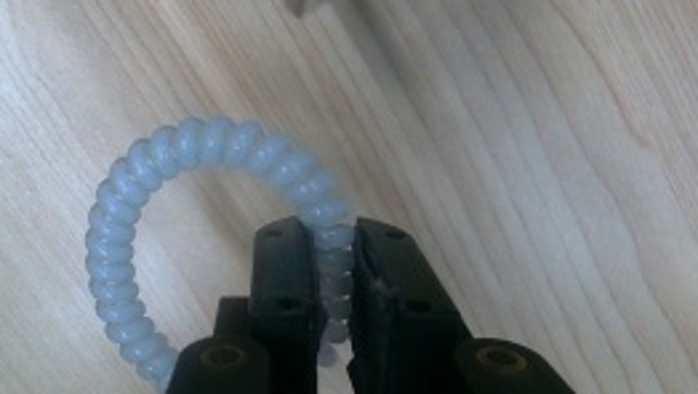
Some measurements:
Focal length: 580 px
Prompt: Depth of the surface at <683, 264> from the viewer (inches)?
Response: 7.9 inches

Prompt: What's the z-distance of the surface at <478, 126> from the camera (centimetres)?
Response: 18.2 centimetres

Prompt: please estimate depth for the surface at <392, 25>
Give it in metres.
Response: 0.174 metres

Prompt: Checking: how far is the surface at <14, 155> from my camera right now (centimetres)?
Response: 15.8 centimetres

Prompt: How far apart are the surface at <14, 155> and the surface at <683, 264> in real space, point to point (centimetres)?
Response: 21.0 centimetres

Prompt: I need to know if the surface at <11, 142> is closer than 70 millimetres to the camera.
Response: No

